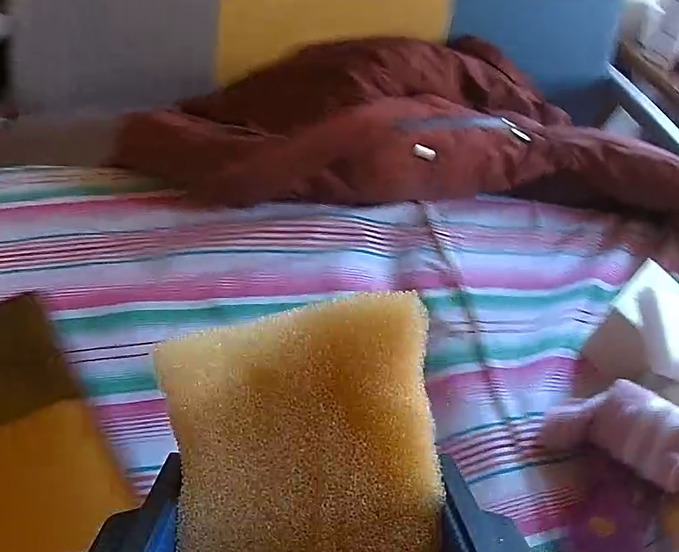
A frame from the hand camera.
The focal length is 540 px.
Q1. Does the spot at pixel (266, 361) or the spot at pixel (637, 73) sit farther from the camera?
A1. the spot at pixel (637, 73)

Q2. Depth check: is the spot at pixel (520, 432) in front of the spot at pixel (372, 475) from the camera's point of view? (yes/no)
A2. no

Q3. From where the camera sits, does the spot at pixel (161, 549) lie nearer than the spot at pixel (595, 390)? (yes/no)
A3. yes

Q4. Compute the norm of the vector from the spot at pixel (520, 432) to the spot at pixel (372, 475). No need to be exact.
A4. 0.22 m

Q5. Estimate how far from the lens the spot at pixel (236, 102) is. No need to be exact.
A5. 0.50 m

Q6. How far does the spot at pixel (595, 390) sit from the spot at pixel (266, 361)? No need to be exact.
A6. 0.30 m

